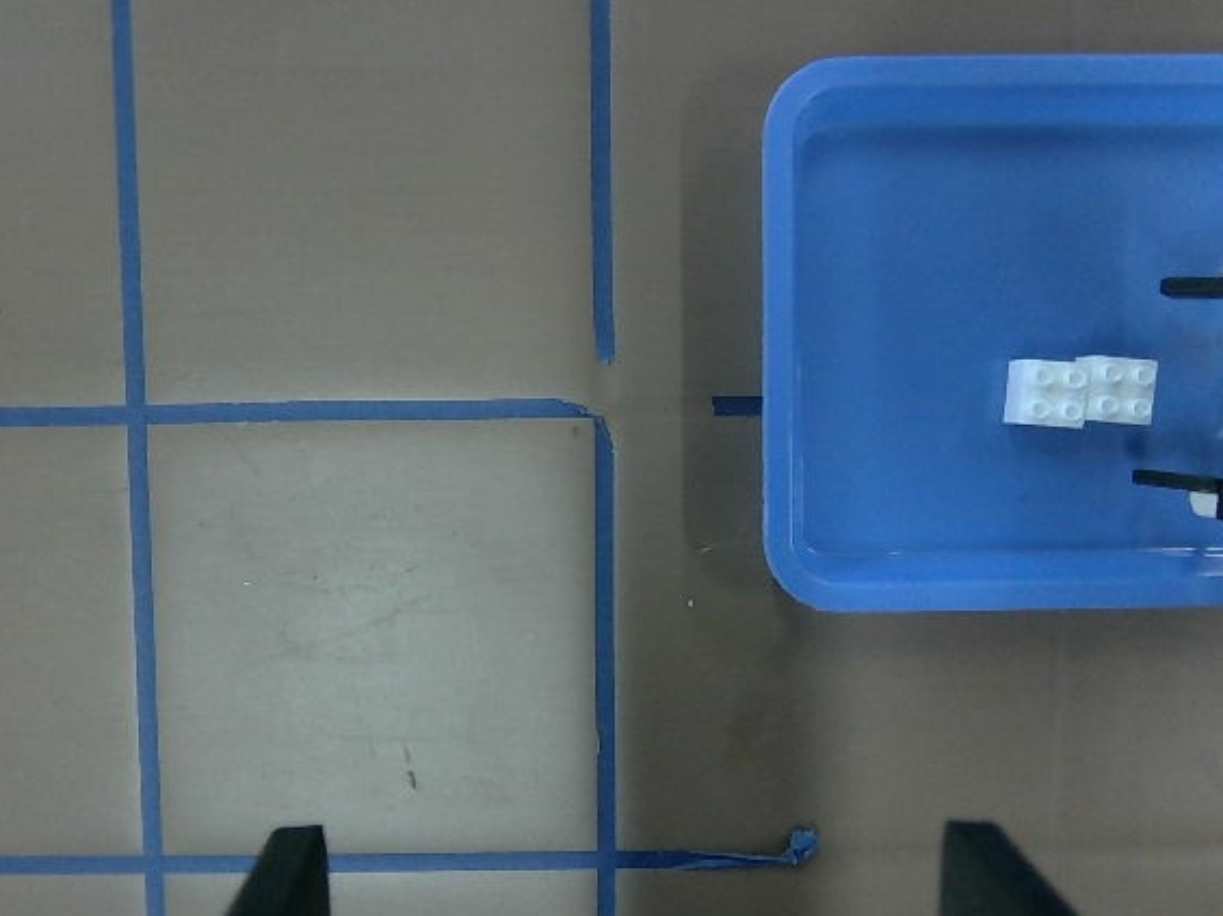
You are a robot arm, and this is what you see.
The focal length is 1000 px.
distance camera to the white block at (1044,395):
494 mm
the white block at (1044,395) measured width:
37 mm
